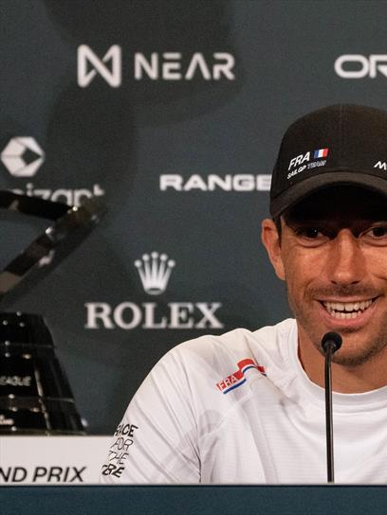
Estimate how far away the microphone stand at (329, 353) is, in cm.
674.5
